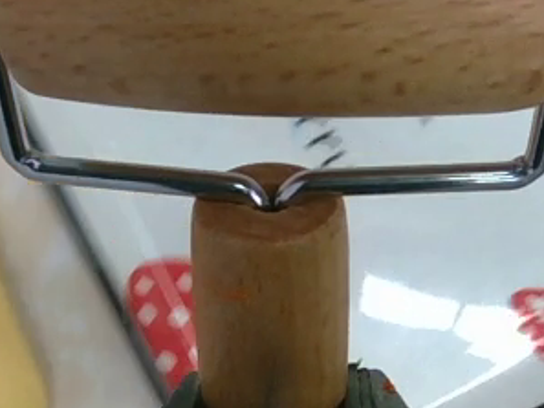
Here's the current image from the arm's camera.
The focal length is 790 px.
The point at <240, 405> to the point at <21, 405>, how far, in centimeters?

23.9 centimeters

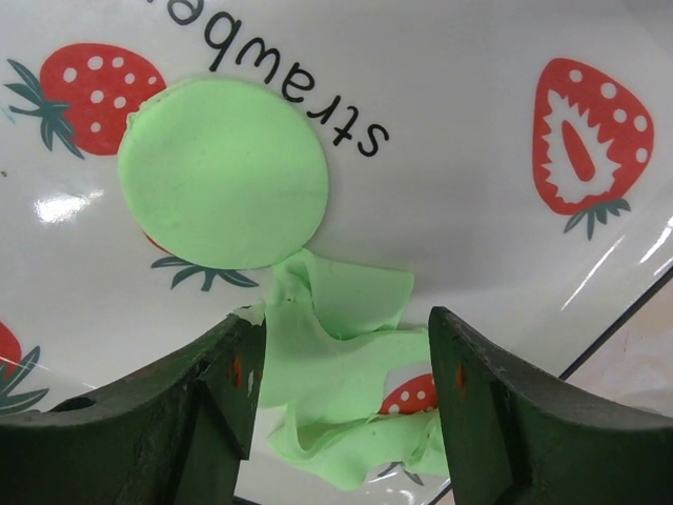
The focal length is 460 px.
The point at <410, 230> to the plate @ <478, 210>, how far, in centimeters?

2.7 centimeters

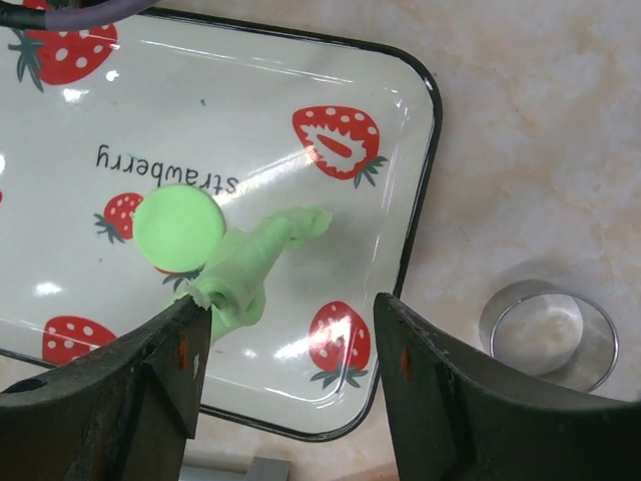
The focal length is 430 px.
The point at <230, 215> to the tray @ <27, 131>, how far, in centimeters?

16.7 centimeters

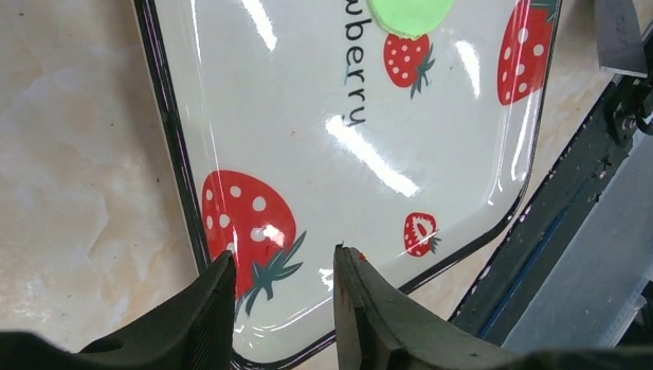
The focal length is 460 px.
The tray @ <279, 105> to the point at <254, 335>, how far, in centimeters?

12.6 centimeters

